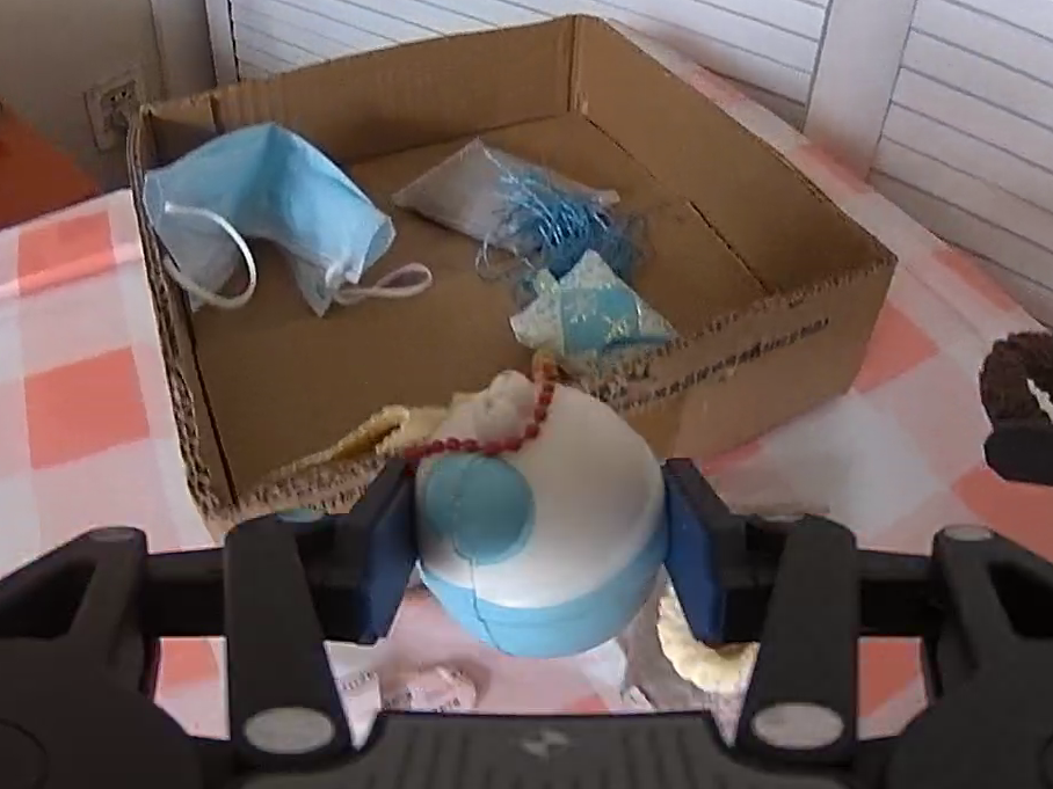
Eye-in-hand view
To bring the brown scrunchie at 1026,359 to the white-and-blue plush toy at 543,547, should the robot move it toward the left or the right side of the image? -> Left
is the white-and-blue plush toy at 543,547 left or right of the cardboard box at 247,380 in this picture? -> Right
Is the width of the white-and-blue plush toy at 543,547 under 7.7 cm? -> Yep
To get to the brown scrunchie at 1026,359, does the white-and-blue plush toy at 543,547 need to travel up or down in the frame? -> Up
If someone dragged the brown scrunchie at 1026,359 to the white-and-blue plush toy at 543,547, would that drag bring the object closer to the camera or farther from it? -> Closer
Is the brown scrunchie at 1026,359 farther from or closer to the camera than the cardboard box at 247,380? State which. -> Closer
